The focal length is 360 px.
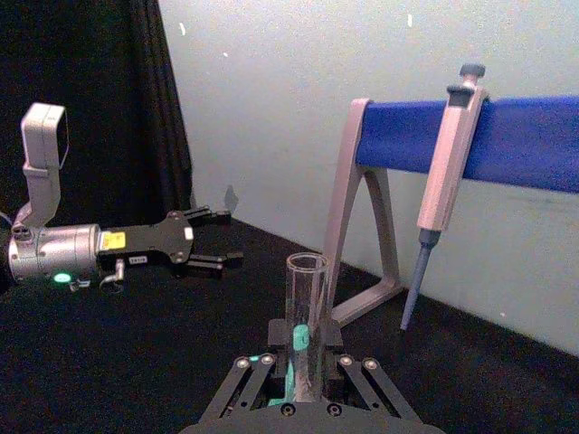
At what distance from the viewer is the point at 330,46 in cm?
53.7

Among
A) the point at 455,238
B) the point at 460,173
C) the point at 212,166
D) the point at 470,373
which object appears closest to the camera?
the point at 460,173

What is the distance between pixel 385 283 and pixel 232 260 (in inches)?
9.63

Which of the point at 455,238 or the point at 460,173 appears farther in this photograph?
the point at 455,238

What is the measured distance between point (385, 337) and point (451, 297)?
12.5 centimetres

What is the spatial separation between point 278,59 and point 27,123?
0.456 metres

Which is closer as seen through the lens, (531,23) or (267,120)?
(531,23)

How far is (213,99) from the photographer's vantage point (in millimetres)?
835

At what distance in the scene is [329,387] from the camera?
0.443 ft

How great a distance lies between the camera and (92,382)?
0.375 meters

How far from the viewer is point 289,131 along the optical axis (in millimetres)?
660

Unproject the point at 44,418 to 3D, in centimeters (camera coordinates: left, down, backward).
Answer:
(23.0, 19.1, -33.5)

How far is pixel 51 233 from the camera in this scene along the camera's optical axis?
35.7 centimetres

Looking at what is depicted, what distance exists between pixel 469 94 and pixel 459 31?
171mm

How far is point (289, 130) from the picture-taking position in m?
0.662

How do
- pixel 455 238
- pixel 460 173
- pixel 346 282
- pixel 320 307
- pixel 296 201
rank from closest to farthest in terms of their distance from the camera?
pixel 320 307
pixel 460 173
pixel 455 238
pixel 346 282
pixel 296 201

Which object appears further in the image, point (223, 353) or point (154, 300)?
point (154, 300)

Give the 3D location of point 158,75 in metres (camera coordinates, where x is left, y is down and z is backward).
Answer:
(0.338, -0.373, -0.932)

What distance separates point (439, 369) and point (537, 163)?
0.749 feet

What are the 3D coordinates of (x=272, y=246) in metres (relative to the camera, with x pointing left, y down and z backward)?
(0.029, 0.058, -0.709)

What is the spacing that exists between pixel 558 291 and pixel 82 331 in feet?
1.885

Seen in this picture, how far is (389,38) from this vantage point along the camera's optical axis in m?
0.461

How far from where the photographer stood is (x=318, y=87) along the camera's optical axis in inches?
22.71
